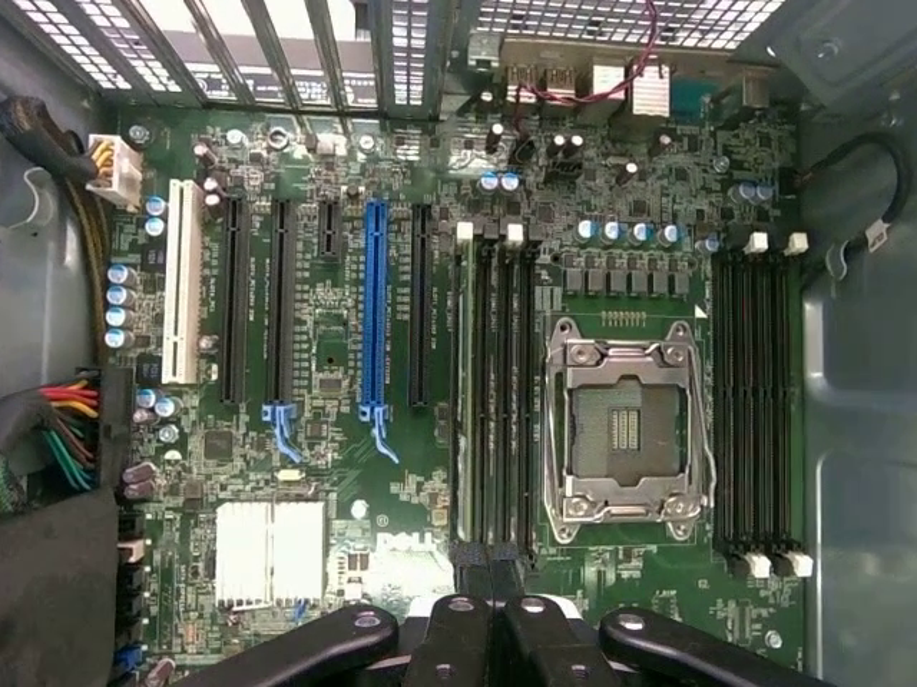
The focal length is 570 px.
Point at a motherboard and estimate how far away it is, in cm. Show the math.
Location: (406, 342)
Edges: (138, 390), (799, 387)
Size in pixels = sqrt((799 - 138)**2 + (390 - 387)**2) = 661 px
True size ~ 30.4 cm
Distance from the camera = focal length * true size / size in pixels = 570 * 30.4 / 661 = 26.2 cm
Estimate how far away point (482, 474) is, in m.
0.255
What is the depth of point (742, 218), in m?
0.275
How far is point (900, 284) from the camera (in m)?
0.225
